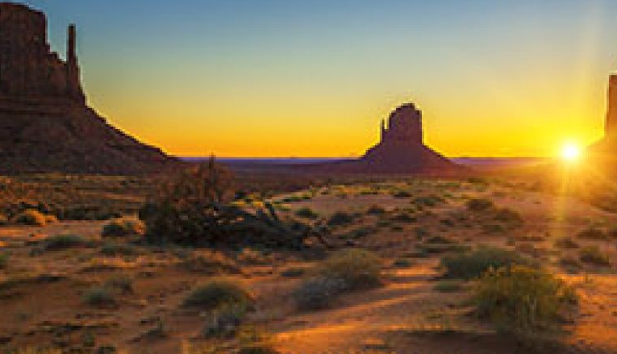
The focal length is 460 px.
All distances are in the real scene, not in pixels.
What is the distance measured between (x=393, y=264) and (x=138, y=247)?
8122 millimetres

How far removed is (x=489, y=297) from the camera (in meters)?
6.52

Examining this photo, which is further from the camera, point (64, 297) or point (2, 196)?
point (2, 196)

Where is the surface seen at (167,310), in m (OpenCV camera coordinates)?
(-2.65, 2.54, 8.80)

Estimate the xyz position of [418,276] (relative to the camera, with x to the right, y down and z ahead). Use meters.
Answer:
(2.69, 2.44, 11.04)

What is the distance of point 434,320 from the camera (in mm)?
6297

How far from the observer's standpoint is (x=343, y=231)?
19.9 metres

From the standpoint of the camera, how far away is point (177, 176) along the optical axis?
688 inches

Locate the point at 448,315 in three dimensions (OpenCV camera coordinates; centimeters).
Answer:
(202, 199, 647)

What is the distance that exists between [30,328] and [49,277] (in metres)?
3.19

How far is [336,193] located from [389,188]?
235 inches

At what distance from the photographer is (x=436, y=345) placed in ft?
17.7

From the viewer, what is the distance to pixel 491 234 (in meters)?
17.3

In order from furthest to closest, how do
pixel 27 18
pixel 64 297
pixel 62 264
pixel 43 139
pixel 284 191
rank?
pixel 27 18
pixel 43 139
pixel 284 191
pixel 62 264
pixel 64 297

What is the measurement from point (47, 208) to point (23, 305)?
21.8m

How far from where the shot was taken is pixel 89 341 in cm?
709

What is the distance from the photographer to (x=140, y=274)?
1152 centimetres

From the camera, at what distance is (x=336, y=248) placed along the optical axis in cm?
1634

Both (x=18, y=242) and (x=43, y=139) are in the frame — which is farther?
(x=43, y=139)

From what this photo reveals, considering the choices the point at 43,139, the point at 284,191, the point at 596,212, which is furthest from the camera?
the point at 43,139

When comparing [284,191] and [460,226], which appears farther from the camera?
[284,191]

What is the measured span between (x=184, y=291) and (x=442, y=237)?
400 inches

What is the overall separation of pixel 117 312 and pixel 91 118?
2837 inches
